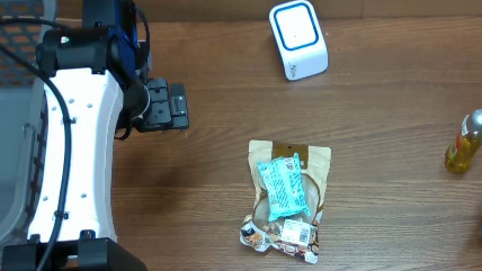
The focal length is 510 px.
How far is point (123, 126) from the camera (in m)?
0.690
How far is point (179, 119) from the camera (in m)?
0.721
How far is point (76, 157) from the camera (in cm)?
47.1
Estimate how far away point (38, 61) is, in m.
0.528
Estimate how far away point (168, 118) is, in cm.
69.8
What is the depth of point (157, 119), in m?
0.697
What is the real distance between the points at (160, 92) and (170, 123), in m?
0.044
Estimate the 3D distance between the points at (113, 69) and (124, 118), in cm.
15.2
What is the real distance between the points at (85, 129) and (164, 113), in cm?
22.3
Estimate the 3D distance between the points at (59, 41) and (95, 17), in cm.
8.3
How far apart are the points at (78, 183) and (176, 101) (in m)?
0.289
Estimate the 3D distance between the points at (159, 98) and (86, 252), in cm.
32.2
